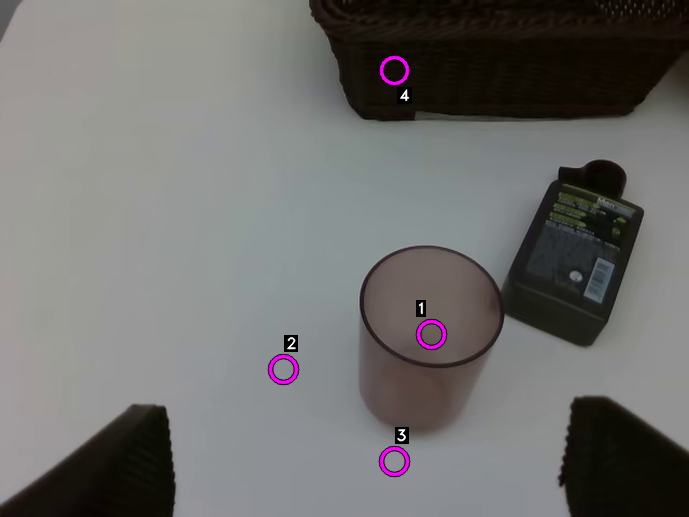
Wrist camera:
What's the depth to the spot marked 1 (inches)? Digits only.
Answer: 14
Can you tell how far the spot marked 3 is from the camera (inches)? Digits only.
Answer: 14
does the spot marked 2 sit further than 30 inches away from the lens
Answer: No.
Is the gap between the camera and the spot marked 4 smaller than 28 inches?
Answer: Yes.
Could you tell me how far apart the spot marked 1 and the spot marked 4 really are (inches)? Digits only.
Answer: 8
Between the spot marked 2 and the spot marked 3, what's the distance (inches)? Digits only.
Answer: 3
